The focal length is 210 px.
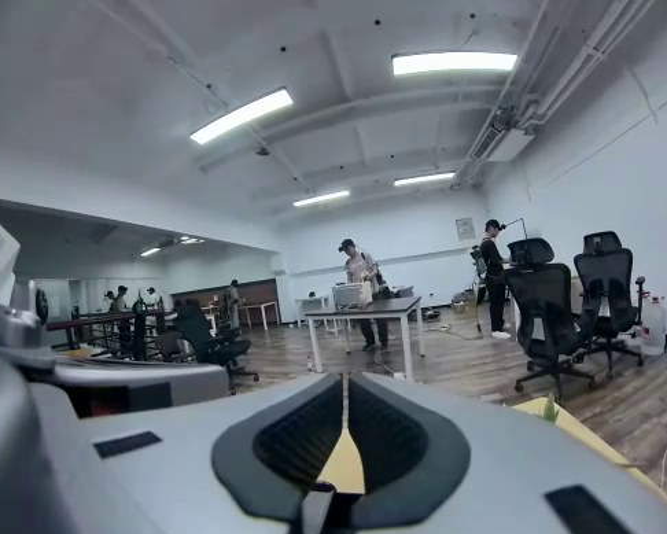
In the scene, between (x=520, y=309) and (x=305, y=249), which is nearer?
(x=520, y=309)

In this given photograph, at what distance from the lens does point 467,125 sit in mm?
2763

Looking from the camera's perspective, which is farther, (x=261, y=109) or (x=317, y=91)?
(x=317, y=91)

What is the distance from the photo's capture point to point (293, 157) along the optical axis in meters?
3.529

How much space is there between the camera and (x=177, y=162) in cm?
281.0

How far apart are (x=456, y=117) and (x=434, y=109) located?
0.673m

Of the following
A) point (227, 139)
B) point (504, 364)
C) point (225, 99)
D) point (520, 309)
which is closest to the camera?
point (520, 309)

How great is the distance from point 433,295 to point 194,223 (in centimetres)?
531.5

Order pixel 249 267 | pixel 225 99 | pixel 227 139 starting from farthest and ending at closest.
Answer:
pixel 249 267
pixel 227 139
pixel 225 99

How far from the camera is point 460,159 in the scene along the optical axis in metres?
3.505

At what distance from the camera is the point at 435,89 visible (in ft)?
6.763

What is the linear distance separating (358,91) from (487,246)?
273.4cm

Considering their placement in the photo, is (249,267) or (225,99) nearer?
(225,99)

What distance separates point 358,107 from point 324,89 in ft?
1.784

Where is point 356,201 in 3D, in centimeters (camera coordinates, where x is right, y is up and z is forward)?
(55.7, 165.2, 504.3)

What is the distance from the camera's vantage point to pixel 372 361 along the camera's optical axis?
238.8 cm

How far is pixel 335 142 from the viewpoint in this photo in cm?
325.5

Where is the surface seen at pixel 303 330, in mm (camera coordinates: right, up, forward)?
(-708, -1498, 4788)

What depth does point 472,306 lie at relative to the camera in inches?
164.73

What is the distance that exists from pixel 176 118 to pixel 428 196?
5300 mm

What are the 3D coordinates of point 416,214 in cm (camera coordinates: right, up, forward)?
(208.4, 132.8, 492.8)

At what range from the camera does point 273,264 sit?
564.2 cm

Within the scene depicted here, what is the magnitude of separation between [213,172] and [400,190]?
13.521ft
